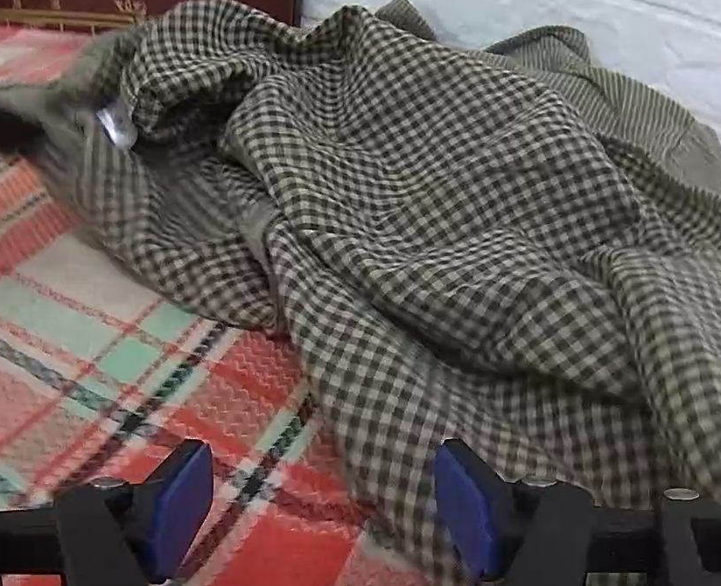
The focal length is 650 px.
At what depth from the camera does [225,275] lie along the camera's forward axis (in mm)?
236

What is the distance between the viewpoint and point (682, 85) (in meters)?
0.46

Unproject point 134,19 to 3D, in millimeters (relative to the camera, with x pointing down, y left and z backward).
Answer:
(-291, 235, -616)

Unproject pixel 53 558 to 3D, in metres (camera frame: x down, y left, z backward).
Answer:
(0.037, 0.043, -0.079)

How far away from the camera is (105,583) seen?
65 millimetres

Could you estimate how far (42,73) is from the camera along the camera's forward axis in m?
0.49

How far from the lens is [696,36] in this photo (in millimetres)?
433

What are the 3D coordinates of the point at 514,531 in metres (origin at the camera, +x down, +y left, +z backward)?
(0.034, -0.022, -0.087)

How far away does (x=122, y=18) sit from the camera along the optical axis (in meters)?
0.62

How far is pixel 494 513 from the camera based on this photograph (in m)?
0.09

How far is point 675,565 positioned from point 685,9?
1.609ft

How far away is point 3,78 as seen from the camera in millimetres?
478

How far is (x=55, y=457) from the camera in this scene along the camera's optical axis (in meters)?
0.18
